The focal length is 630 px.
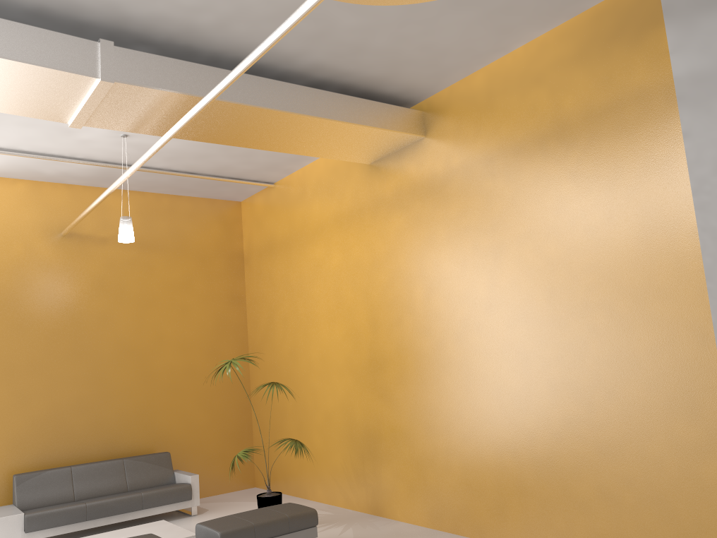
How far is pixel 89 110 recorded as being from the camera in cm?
520

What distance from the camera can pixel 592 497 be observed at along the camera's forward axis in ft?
16.5

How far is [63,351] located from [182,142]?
10.7ft

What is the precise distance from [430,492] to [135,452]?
4355mm

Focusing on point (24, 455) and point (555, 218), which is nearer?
point (555, 218)

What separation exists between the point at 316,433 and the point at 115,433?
9.03 feet

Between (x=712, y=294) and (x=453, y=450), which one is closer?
(x=712, y=294)

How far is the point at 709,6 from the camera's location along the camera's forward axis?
4.56 meters

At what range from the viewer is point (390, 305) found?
7.12 meters

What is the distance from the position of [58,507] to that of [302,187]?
16.1 ft

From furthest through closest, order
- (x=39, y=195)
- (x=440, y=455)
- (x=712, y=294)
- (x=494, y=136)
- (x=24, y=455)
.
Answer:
(x=39, y=195), (x=24, y=455), (x=440, y=455), (x=494, y=136), (x=712, y=294)

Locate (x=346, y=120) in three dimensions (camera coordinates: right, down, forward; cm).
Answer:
(-12, -145, 610)

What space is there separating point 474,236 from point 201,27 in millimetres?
3098

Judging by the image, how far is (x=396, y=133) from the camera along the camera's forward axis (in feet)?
21.4

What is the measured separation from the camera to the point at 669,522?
4.54m

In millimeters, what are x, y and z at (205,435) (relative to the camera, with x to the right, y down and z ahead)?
(-2253, 2451, 9230)

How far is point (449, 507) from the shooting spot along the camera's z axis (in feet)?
20.7

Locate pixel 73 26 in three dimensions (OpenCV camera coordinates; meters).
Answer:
(-2.22, -1.88, 4.86)

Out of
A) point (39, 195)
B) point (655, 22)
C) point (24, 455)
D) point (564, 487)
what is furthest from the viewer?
point (39, 195)

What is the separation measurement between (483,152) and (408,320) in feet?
6.48

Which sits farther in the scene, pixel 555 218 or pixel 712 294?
pixel 555 218

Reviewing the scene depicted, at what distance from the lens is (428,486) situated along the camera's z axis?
6.55 m

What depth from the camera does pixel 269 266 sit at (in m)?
9.41
